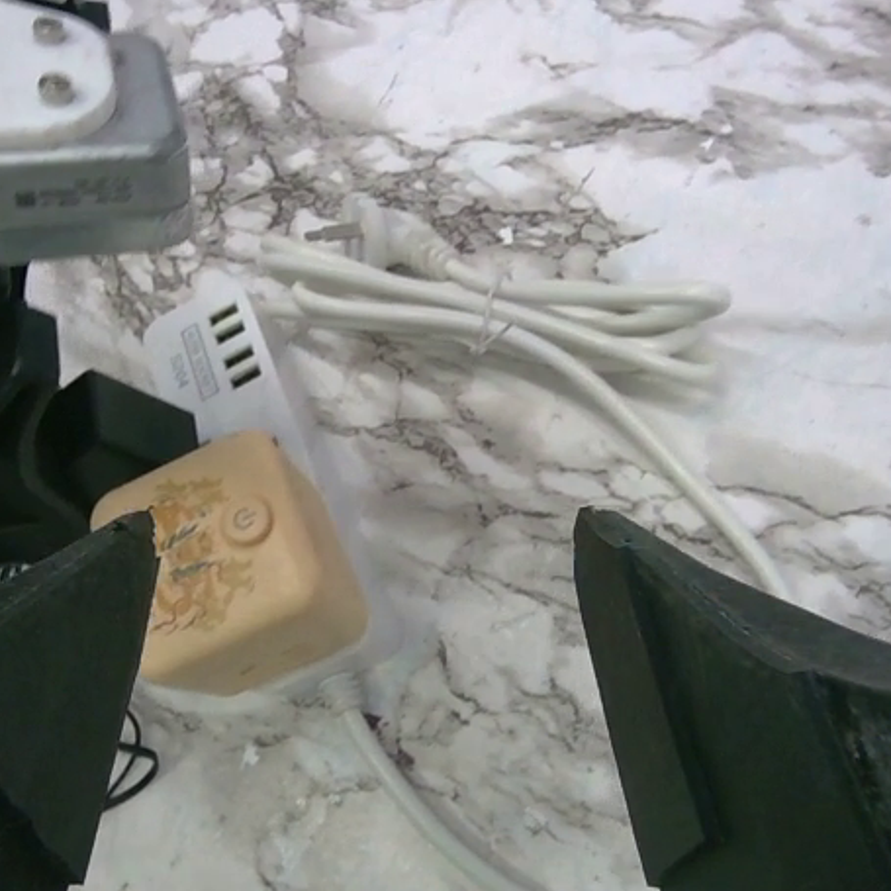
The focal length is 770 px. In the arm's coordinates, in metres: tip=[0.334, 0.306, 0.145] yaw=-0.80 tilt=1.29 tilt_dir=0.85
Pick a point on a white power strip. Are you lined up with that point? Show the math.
White power strip: at (220, 359)
Spot straight below the gripper: (490, 634)
Offset right in the picture: about -0.093 m
Offset up in the picture: about 0.105 m
Picture right, in the arm's axes = (cos(yaw), sin(yaw)) = (cos(-0.80), sin(-0.80)) = (0.697, -0.717)
Picture up, in the arm's axes = (-sin(yaw), cos(yaw)) = (0.717, 0.697)
Move = offset right * picture right + offset up * picture up = -0.093 * (0.697, -0.717) + 0.105 * (0.717, 0.697) = (0.010, 0.140) m
New position = tip + move = (0.334, 0.306) + (0.010, 0.140) = (0.344, 0.446) m
Distance to move = sqrt(0.010^2 + 0.140^2) = 0.140 m
Lined up (within 0.02 m)? 0.140 >= 0.02, so no
